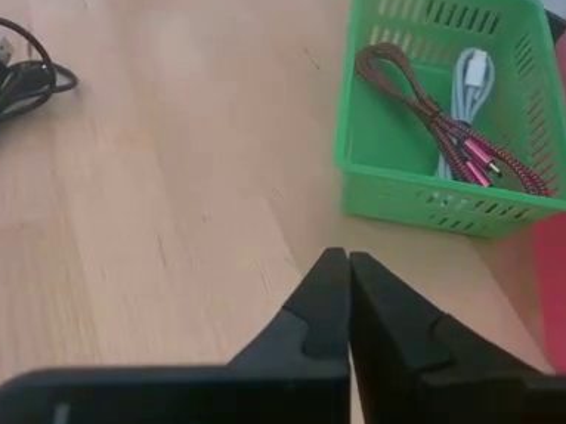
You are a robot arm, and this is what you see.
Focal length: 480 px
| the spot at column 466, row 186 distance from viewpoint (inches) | 8.0 |
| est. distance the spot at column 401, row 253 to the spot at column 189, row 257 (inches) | 4.1 |
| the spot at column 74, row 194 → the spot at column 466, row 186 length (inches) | 7.3 |
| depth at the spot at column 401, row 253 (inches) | 9.5 |
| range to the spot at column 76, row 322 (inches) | 8.3 |
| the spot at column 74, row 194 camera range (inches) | 9.6 |
